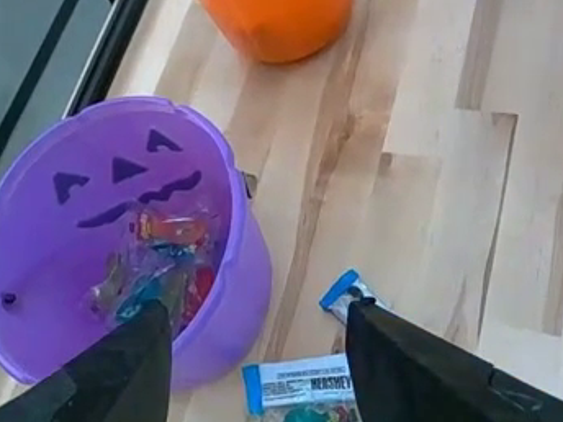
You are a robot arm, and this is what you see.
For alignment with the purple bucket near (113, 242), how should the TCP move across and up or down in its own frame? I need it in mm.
left by 90; down by 99

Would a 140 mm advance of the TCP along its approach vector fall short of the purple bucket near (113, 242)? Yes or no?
yes

